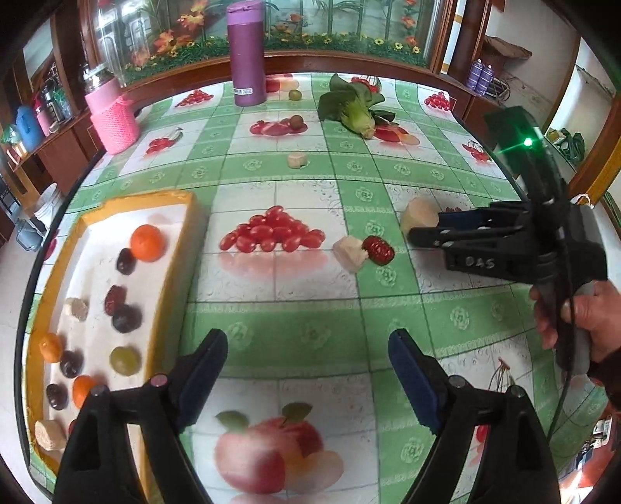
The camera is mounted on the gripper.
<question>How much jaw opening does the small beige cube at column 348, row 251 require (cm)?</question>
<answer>2.4 centimetres.</answer>
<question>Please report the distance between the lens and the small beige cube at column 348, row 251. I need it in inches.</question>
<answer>7.1 inches.</answer>
